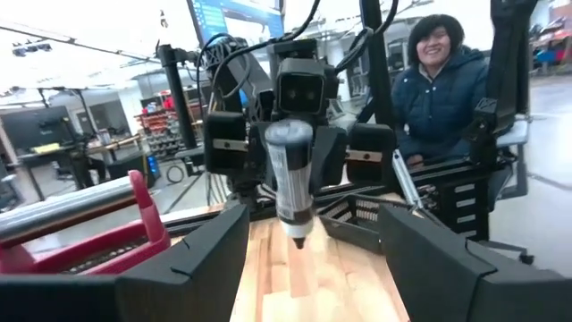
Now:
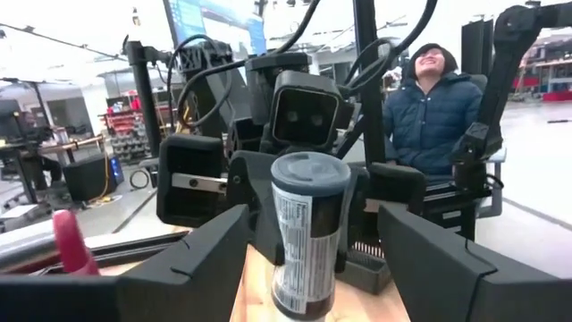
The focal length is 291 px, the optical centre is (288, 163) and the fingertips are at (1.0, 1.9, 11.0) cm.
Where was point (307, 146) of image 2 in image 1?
[303, 114]
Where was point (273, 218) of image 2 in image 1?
[270, 163]
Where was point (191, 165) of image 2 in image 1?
[224, 132]
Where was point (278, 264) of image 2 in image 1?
[275, 189]
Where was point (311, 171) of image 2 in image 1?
[288, 129]
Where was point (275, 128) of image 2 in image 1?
[280, 102]
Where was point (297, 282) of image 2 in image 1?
[285, 199]
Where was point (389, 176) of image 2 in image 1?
[364, 133]
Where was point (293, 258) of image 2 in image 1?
[281, 185]
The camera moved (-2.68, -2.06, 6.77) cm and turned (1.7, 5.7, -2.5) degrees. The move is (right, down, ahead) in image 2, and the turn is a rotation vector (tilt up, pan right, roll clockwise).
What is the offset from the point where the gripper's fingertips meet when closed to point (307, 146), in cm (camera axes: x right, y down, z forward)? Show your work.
Same point in image 1: (303, 114)
Lens distortion: small
Corrected for the turn = (303, 114) rotated by (-1.7, -5.7, 2.5) degrees = (276, 123)
Disparity in x = 276 - 307 = -31 px
Pixels from centre = 276 - 288 = -12 px
Depth = (focal length * move right - pixels from centre * move ahead) / disparity = (291 * (-2.68) - (-12) * 6.77) / (-31) = (-779.88 - (-81.24)) / (-31) = -698.64 / (-31) = 22.5 cm
Right of the camera = (x - centre x) * depth / focal length = (307 - 288) * 22.5 / 291 = 1.5 cm
Down from the camera = (y - centre y) * depth / focal length = (146 - 163) * 22.5 / 291 = -1.3 cm
Offset = (right, down, depth) - fingertips = (1.5, -1.3, 22.5) - (1.0, 1.9, 11.0) = (0.5, -3.2, 11.5) cm
Would the fingertips close on that exact spot? no
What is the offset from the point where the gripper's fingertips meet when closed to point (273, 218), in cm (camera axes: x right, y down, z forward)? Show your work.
Same point in image 1: (270, 163)
Lens distortion: small
Corrected for the turn = (270, 163) rotated by (-1.7, -5.7, 2.5) degrees = (240, 170)
Disparity in y = 170 - 218 = -48 px
Pixels from centre = 170 - 163 = 7 px
Depth = (focal length * move down - pixels from centre * move ahead) / disparity = (291 * (-2.06) - 7 * 6.77) / (-48) = (-599.46 - 47.39) / (-48) = -646.85 / (-48) = 13.5 cm
Right of the camera = (x - centre x) * depth / focal length = (273 - 288) * 13.5 / 291 = -0.7 cm
Down from the camera = (y - centre y) * depth / focal length = (218 - 163) * 13.5 / 291 = 2.6 cm
Offset = (right, down, depth) - fingertips = (-0.7, 2.6, 13.5) - (1.0, 1.9, 11.0) = (-1.7, 0.7, 2.5) cm
Would the fingertips close on that exact spot? no
